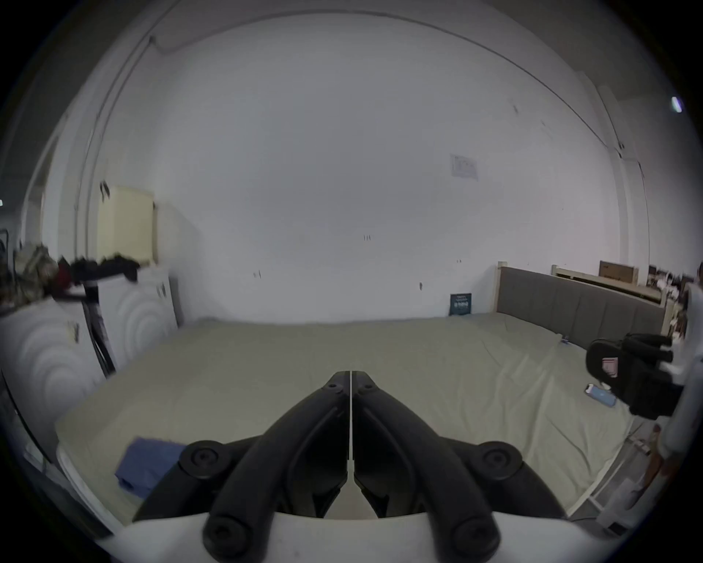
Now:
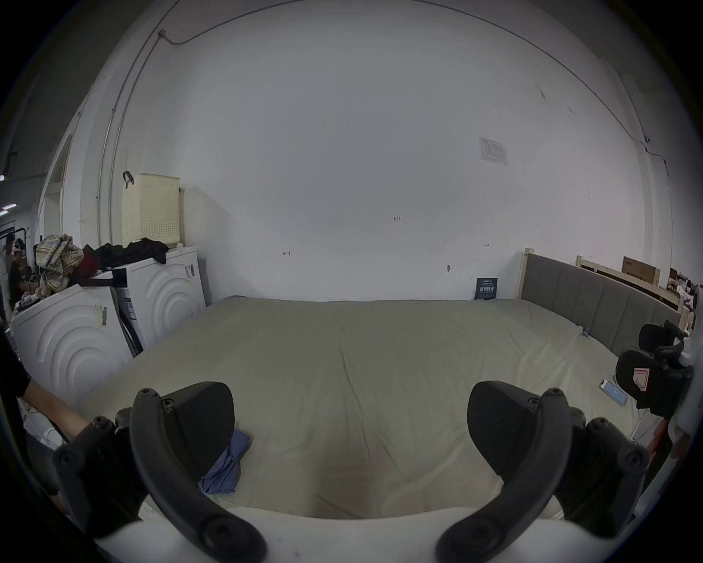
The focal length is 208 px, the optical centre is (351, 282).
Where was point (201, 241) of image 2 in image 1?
[174, 260]
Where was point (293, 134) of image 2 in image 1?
[265, 154]
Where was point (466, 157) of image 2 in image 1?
[437, 174]
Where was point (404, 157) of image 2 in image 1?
[374, 176]
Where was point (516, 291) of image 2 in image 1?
[491, 304]
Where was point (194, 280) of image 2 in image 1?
[166, 300]
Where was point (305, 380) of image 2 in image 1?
[271, 404]
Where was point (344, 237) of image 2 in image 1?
[314, 257]
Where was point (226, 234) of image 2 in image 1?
[198, 253]
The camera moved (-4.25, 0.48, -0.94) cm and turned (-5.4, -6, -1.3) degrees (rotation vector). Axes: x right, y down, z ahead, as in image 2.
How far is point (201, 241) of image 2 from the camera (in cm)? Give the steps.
In image 1: (174, 260)
Lens distortion: too large to triangulate
Depth by eye ≈ 118.4 cm
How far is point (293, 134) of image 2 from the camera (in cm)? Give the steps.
In image 1: (265, 154)
Lens distortion: too large to triangulate
Depth by eye ≈ 100.0 cm
